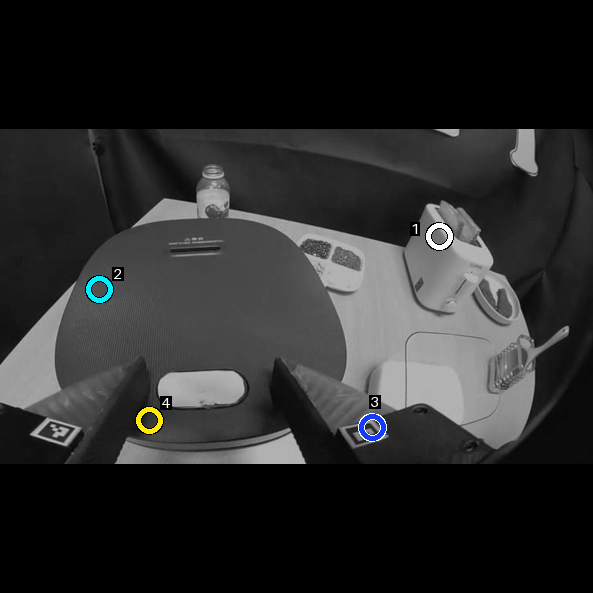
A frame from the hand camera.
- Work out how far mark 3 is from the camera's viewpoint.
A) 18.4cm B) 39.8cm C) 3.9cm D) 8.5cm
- D
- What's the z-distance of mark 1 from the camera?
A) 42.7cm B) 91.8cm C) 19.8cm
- A
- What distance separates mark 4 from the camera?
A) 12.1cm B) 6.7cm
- A
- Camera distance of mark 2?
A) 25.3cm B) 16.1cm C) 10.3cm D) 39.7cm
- B
